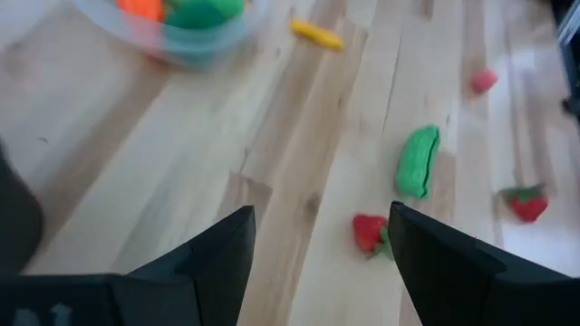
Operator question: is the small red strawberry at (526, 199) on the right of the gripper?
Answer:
Yes.
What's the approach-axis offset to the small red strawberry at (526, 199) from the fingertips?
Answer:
The small red strawberry at (526, 199): 16.8 cm.
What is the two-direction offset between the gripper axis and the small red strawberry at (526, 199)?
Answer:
You'd move 22.5 cm right and 7.6 cm down.
